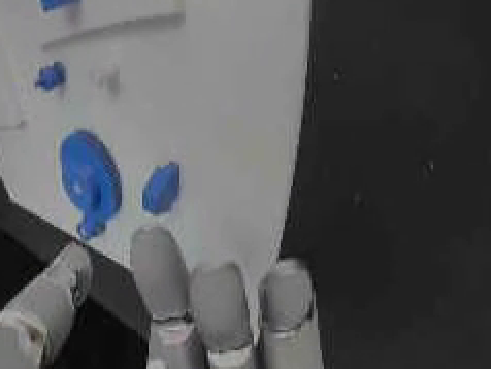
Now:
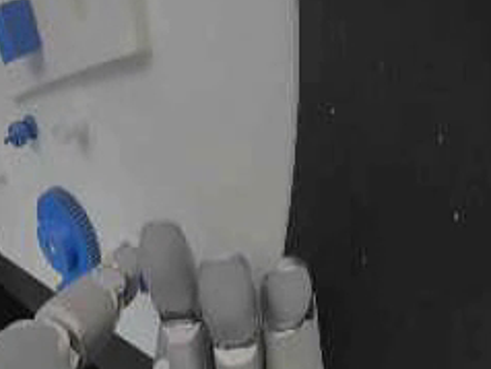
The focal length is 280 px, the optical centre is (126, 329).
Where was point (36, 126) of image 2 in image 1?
[65, 72]
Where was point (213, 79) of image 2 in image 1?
[238, 41]
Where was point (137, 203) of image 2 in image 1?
[162, 145]
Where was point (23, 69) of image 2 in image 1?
[59, 18]
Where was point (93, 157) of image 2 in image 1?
[122, 102]
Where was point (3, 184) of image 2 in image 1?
[23, 129]
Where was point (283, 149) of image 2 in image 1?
[295, 104]
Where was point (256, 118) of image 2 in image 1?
[274, 77]
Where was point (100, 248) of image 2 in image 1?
[122, 187]
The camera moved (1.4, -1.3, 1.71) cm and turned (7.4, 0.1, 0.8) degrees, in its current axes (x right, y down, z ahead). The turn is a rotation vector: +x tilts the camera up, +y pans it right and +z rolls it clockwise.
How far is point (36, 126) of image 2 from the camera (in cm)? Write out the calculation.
Same point in image 1: (65, 72)
Lens distortion: too large to triangulate
Depth ≈ 15.5 cm
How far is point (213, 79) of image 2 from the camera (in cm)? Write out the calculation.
Same point in image 1: (238, 41)
Lens distortion: too large to triangulate
Depth ≈ 8.0 cm
